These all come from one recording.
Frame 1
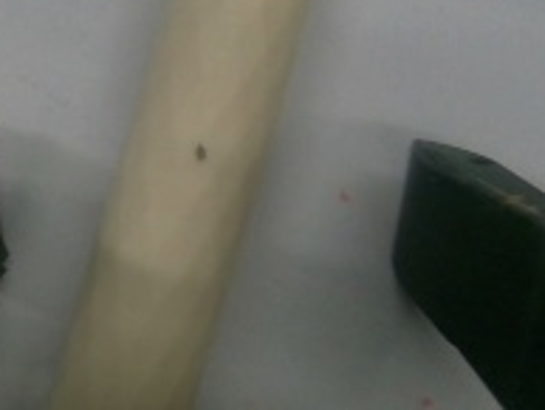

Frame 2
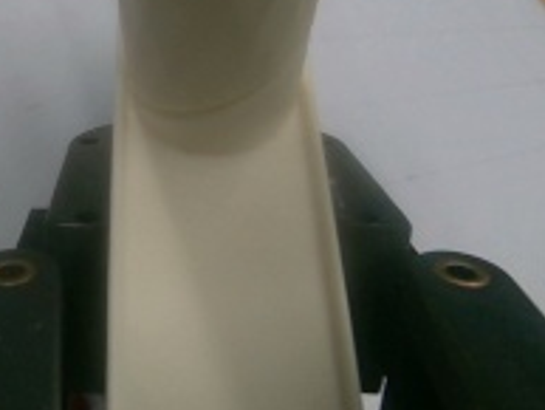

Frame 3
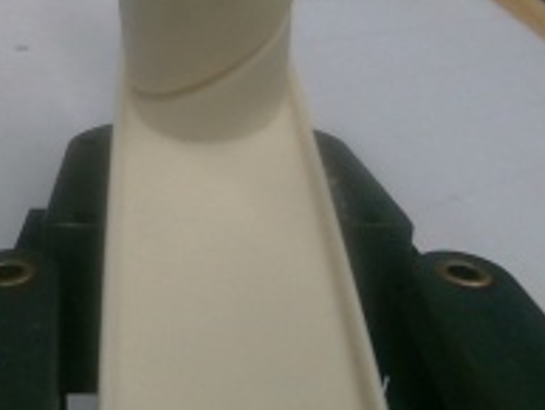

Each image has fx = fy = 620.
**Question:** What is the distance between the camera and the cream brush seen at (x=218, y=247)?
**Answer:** approximately 0.081 meters

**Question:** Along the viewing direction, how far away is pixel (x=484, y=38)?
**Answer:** approximately 0.332 meters

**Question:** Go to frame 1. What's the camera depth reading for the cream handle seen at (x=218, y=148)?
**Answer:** approximately 0.094 meters

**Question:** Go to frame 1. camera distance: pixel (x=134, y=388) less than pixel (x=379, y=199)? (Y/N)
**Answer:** Y

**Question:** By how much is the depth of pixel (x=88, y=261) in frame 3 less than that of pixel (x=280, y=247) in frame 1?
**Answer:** 0.034 meters

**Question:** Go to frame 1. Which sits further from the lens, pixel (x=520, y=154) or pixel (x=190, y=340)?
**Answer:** pixel (x=520, y=154)

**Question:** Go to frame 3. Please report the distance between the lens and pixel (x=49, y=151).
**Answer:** approximately 0.176 meters

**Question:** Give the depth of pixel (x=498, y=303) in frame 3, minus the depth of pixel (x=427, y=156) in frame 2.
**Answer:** -0.152 meters

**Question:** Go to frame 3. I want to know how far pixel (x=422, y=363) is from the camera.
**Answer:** approximately 0.073 meters

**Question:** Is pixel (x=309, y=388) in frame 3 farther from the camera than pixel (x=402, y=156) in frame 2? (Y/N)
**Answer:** N

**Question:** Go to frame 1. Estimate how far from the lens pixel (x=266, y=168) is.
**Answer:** approximately 0.113 meters

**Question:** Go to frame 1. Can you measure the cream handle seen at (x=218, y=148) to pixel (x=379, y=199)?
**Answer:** approximately 0.036 meters

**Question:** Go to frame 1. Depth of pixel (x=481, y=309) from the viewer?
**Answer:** approximately 0.082 meters

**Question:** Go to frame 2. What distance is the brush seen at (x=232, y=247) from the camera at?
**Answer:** approximately 0.081 meters

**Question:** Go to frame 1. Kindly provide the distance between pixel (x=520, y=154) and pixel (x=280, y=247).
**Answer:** approximately 0.048 meters

